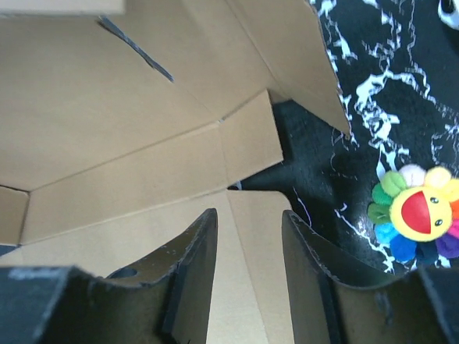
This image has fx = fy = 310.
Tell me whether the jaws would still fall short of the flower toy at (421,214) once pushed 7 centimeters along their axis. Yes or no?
No.
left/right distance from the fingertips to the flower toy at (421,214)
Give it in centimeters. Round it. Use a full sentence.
Lining my fingers up with the flower toy at (421,214) takes a sideways move of 12 centimeters to the right.
